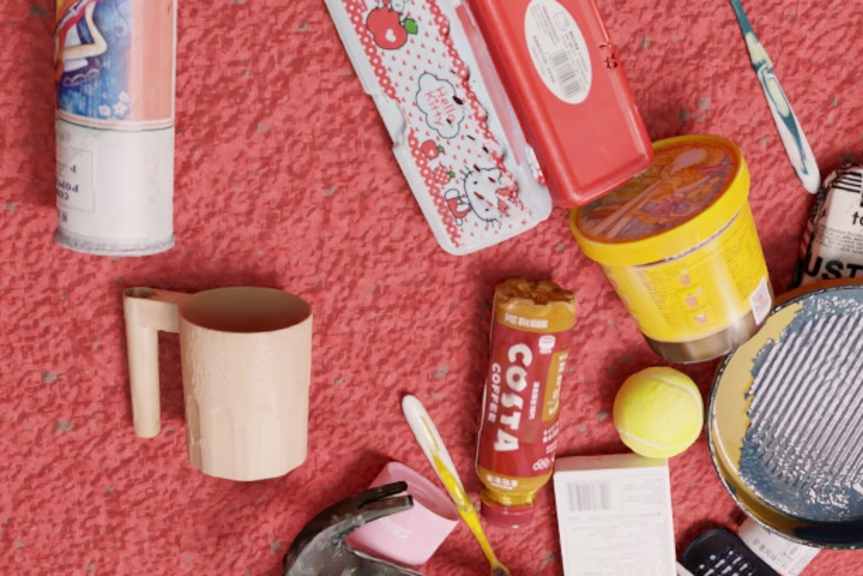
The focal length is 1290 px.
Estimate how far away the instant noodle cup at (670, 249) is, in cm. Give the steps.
Endpoints: (641, 172), (754, 332)
Actual size ≈ 13.0 cm
Size in pixels = sqrt((754 - 641)^2 + (332 - 172)^2) = 196 px
Depth = focal length * actual size / size in pixels = 1290 * 13.0 / 196 = 85.6 cm
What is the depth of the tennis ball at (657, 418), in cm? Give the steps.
Endpoints: (657, 366), (657, 458)
Actual size ≈ 6.6 cm
Size in pixels = 458 - 366 = 92 px
Depth = focal length * actual size / size in pixels = 1290 * 6.6 / 92 = 92.5 cm
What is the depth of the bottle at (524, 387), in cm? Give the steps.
Endpoints: (537, 281), (510, 525)
Actual size ≈ 17.2 cm
Size in pixels = sqrt((537 - 510)^2 + (525 - 281)^2) = 245 px
Depth = focal length * actual size / size in pixels = 1290 * 17.2 / 245 = 90.6 cm
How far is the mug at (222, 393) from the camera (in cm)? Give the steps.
Endpoints: (221, 287), (220, 478)
Actual size ≈ 12.4 cm
Size in pixels = sqrt((221 - 220)^2 + (478 - 287)^2) = 191 px
Depth = focal length * actual size / size in pixels = 1290 * 12.4 / 191 = 83.7 cm
